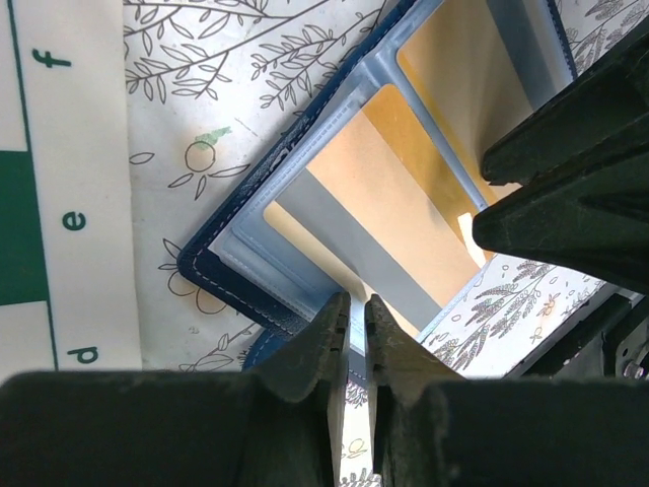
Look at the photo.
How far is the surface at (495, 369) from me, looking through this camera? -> About 224 mm
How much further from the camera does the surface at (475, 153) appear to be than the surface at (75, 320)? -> About 38 mm
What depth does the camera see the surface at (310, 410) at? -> About 64 mm
